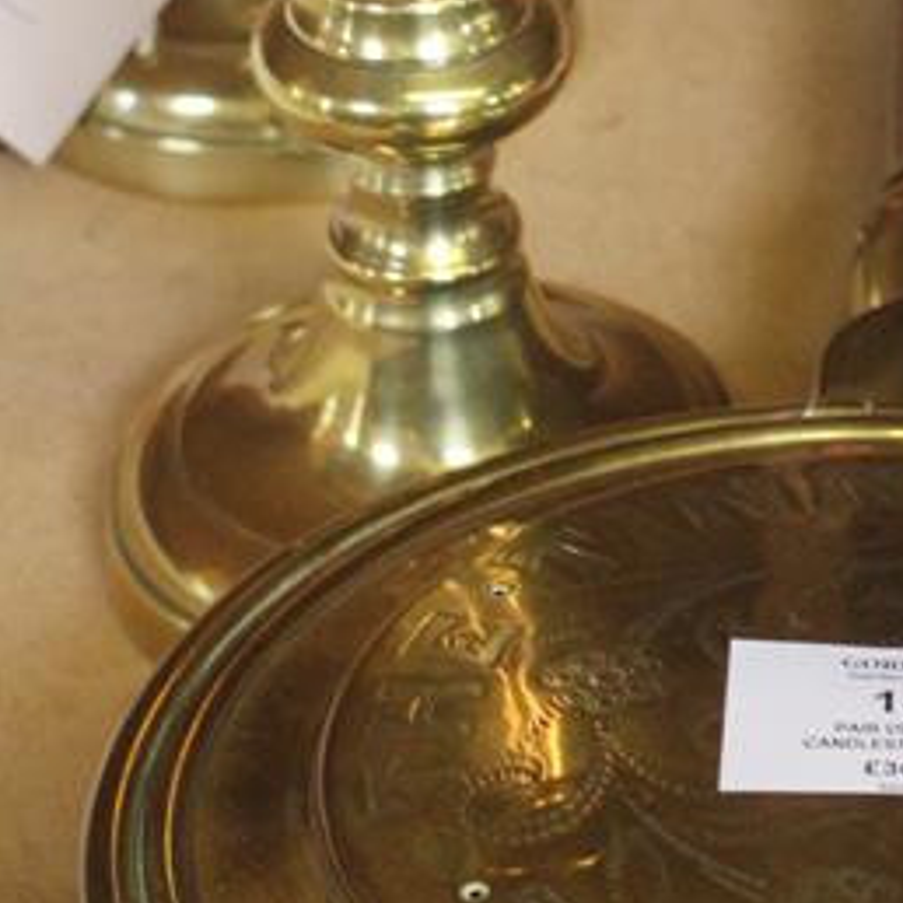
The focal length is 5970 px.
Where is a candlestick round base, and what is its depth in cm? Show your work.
Position in the image: (365, 421)
Edges: (113, 512), (659, 323)
Apparent size = sqrt((659 - 113)^2 + (512 - 323)^2) = 578 px
True size: about 8.9 cm
Depth = focal length * true size / apparent size = 5970 * 8.9 / 578 = 91.9 cm
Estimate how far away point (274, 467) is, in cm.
92.2
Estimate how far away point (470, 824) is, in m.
0.776
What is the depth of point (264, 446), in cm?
92.6
